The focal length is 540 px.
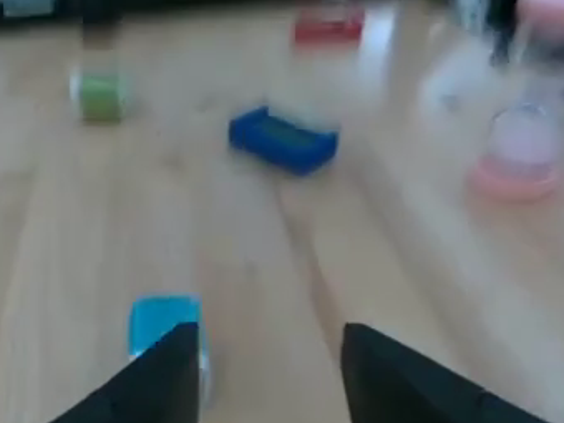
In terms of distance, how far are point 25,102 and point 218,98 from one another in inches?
5.98

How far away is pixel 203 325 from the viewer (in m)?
0.224

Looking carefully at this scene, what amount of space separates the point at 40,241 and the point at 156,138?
0.117 metres

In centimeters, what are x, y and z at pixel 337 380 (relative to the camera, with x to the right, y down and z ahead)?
(2.1, 6.5, 20.5)

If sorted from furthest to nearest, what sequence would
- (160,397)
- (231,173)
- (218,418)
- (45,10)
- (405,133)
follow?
(45,10)
(405,133)
(231,173)
(218,418)
(160,397)

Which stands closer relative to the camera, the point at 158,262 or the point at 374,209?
the point at 158,262

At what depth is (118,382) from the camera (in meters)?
0.074

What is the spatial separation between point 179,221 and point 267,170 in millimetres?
69

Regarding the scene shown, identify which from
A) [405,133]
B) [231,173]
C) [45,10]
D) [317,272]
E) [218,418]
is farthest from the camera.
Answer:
[45,10]

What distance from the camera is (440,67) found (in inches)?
17.80

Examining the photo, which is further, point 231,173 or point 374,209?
point 231,173

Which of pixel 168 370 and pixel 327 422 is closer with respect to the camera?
pixel 168 370

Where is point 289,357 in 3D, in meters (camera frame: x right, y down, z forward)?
(0.002, 0.058, 0.213)

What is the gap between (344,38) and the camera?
1.651 feet

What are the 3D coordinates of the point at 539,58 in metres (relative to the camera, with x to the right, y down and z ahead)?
(0.121, -0.072, 0.276)

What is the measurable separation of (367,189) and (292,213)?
48 mm

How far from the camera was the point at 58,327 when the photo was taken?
0.221 meters

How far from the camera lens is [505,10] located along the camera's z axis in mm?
607

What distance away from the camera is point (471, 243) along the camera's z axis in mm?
273

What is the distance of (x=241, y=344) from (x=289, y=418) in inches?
1.54

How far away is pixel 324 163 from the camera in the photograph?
1.083 feet

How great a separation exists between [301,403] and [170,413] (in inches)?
5.29

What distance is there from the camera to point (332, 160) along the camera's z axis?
0.335 m
